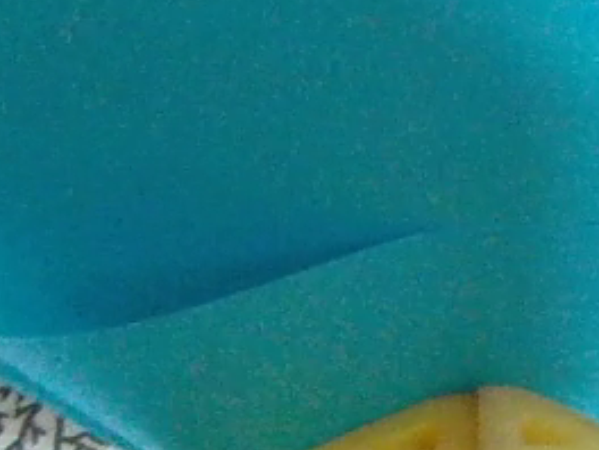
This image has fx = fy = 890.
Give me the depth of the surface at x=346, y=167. The surface at x=346, y=167 sits about 7 cm away.
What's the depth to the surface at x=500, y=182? 8 cm.
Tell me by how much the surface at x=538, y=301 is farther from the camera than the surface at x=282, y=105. It's 2 cm deeper.
